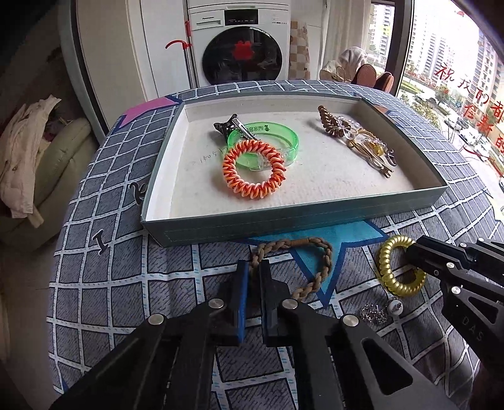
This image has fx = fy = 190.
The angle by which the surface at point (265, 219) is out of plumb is 1°.
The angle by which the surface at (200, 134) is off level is 2°.
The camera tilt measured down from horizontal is 51°.
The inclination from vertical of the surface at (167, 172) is 6°.
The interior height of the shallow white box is 0.031 m.
